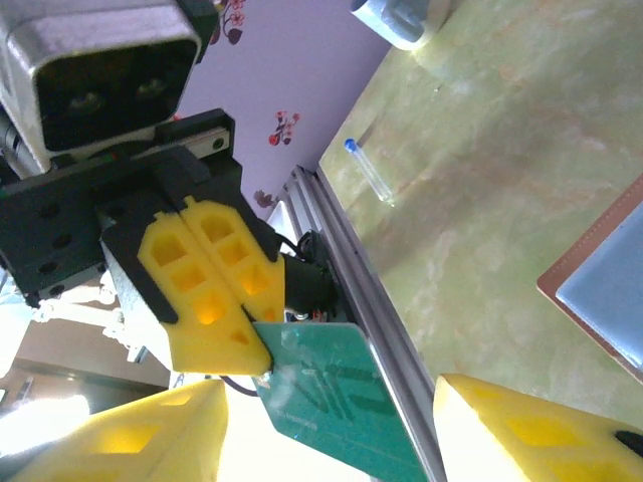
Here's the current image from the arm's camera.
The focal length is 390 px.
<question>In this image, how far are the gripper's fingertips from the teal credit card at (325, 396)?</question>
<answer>It measures 2.5 centimetres.</answer>
